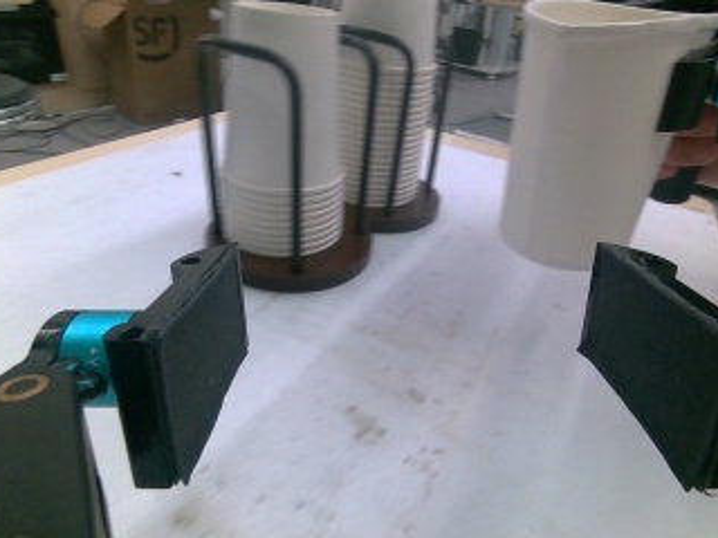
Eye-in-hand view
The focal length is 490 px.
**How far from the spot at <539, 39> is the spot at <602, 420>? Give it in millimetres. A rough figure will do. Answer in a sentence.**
The spot at <602, 420> and the spot at <539, 39> are 168 mm apart.

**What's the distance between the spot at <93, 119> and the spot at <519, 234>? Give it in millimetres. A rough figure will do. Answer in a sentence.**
The spot at <519, 234> lies at a distance from the spot at <93, 119> of about 2718 mm.

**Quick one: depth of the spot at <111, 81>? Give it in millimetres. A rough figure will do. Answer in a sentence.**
In this image, the depth of the spot at <111, 81> is roughly 2543 mm.

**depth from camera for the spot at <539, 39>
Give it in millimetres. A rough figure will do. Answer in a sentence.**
In camera coordinates, the spot at <539, 39> has a depth of 160 mm.

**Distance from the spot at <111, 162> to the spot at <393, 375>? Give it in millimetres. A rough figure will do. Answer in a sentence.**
The distance separating the spot at <393, 375> and the spot at <111, 162> is roughly 323 mm.

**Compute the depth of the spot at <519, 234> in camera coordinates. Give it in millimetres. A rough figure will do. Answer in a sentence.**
The spot at <519, 234> lies at roughly 194 mm from the camera.

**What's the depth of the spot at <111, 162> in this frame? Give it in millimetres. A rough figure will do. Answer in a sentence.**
From the lens, the spot at <111, 162> is about 417 mm away.

